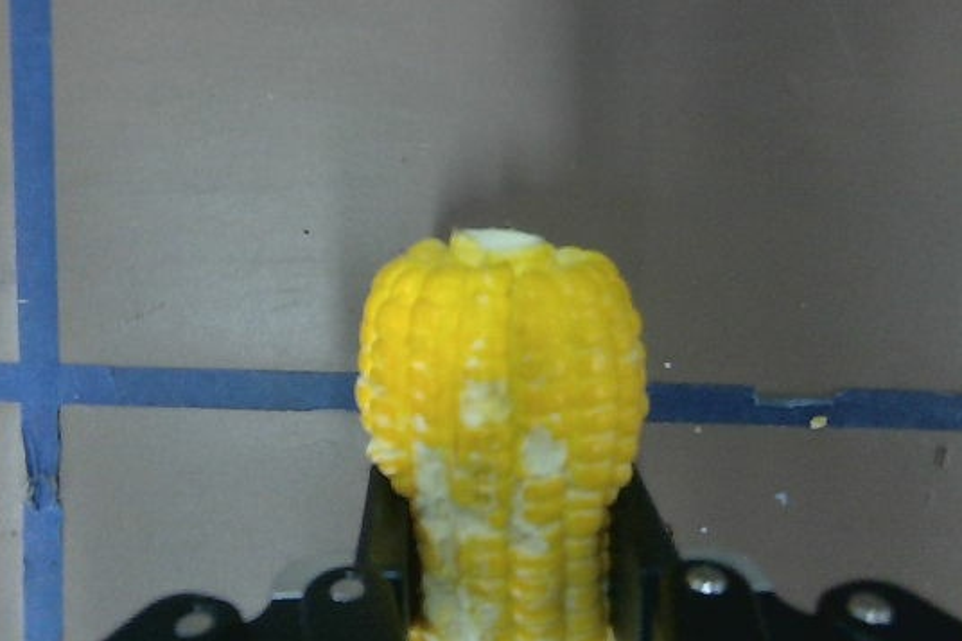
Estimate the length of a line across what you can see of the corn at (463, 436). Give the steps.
Physical span ≈ 4.3 cm
Opposite edges: (370, 436), (638, 436)
Span in the image = 638 − 370 = 268 px
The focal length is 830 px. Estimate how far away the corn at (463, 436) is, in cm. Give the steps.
Distance from the camera = focal length × physical span / span in the image = 830 × 4.3 / 268 = 13.3 cm
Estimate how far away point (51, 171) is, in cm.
20.1
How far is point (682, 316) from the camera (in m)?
0.203
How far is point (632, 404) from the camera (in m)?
0.134
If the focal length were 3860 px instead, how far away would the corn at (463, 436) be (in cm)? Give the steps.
Distance from the camera = focal length × physical span / span in the image = 3860 × 4.3 / 268 = 61.9 cm
